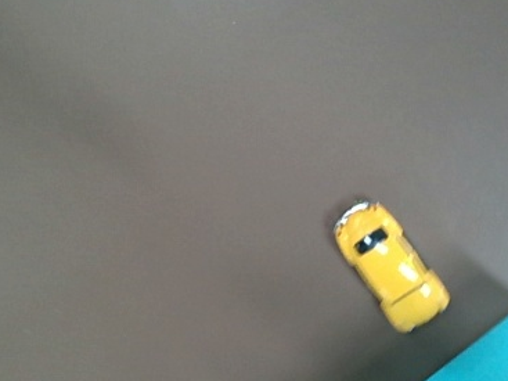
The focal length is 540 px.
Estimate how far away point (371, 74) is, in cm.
39.3
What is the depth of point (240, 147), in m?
0.414
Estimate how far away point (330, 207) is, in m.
0.423
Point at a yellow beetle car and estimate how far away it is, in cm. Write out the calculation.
Location: (413, 295)
Edges: (350, 208), (429, 320)
Span in pixels = sqrt((429 - 350)^2 + (320 - 208)^2) = 137 px
Physical span: about 10.5 cm
Distance = focal length * physical span / span in pixels = 540 * 10.5 / 137 = 41.4 cm
